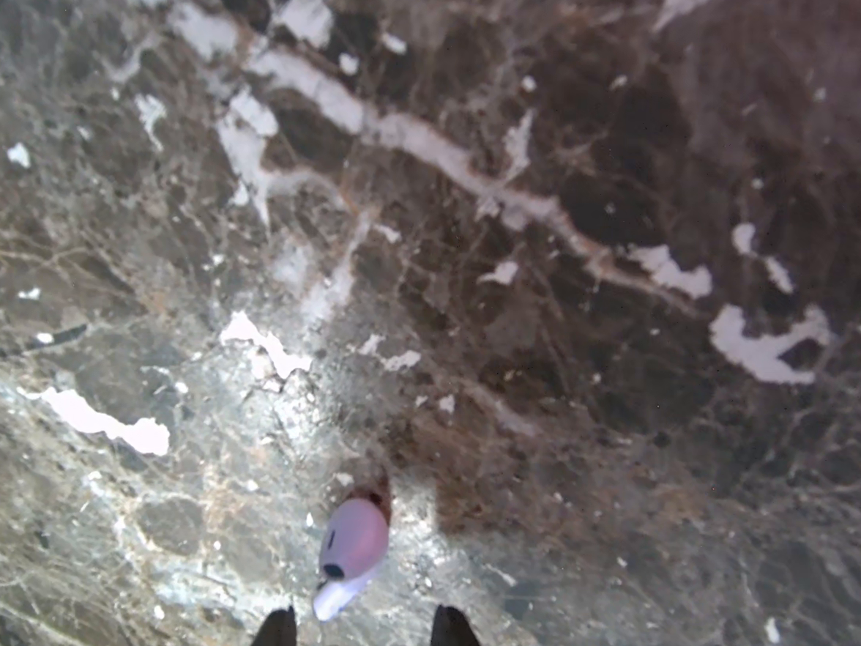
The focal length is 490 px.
The lilac earbud seen at column 358, row 528 has a width of 0.013 m.
The object referred to as the lilac earbud seen at column 358, row 528 is roughly 0.025 m long.
